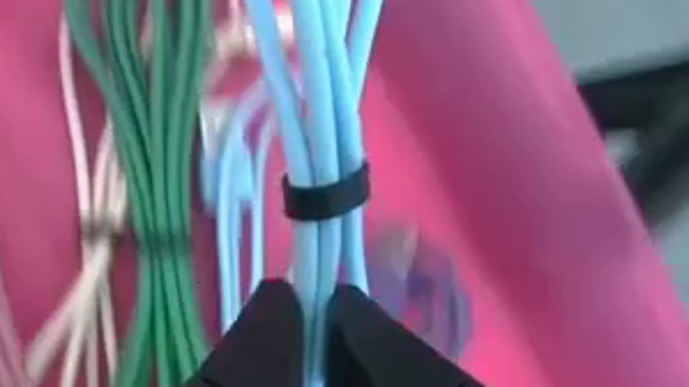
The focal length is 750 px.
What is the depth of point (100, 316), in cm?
19.9
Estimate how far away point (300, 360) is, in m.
0.081
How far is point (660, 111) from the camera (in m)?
0.210
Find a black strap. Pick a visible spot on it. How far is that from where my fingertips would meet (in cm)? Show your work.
Where the fingertips would meet: at (312, 315), depth ≈ 10.9 cm
Black strap: at (321, 203), depth ≈ 10.7 cm
Forward = object depth - fingertip depth = 10.7 - 10.9 = -0.2 cm
Right of the fingertips ≈ 0.1 cm
Down from the fingertips ≈ -1.6 cm
Distance = sqrt(forward^2 + right^2 + down^2) = sqrt((-0.2)^2 + 0.1^2 + (-1.6)^2) = 1.6 cm
